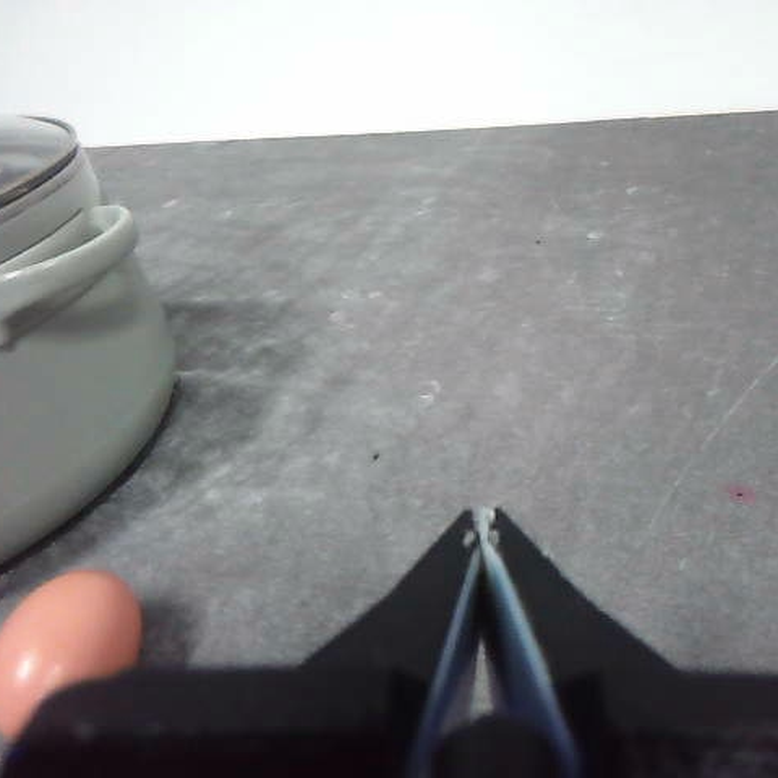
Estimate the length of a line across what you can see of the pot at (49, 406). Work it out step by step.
Real size ≈ 18.5 cm
Opposite edges: (64, 122), (64, 524)
Size in pixels = 524 - 122 = 402 px
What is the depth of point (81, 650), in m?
0.226
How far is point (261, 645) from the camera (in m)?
0.259
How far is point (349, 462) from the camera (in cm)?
33.5
